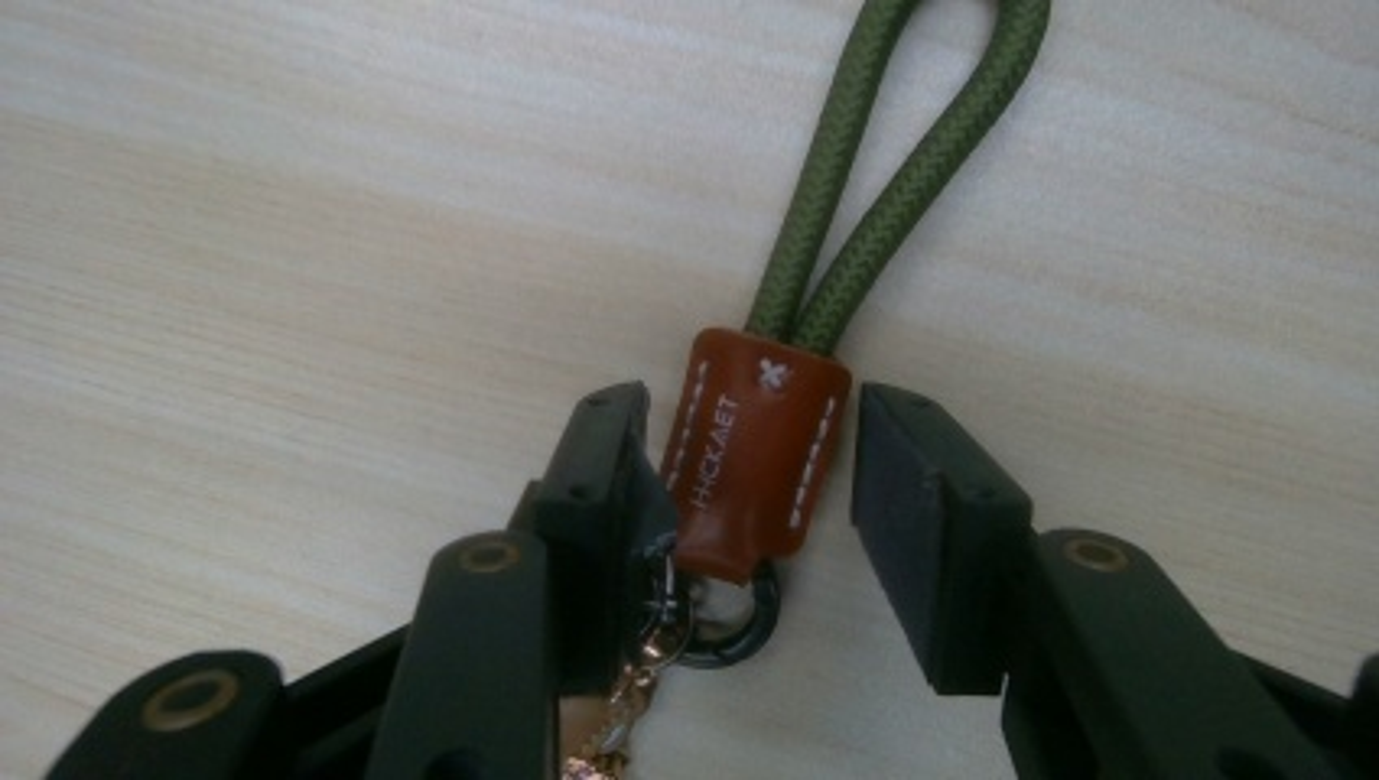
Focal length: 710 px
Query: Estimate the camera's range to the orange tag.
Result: 100 mm
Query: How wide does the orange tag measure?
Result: 21 mm
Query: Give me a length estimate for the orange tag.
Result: 33 mm
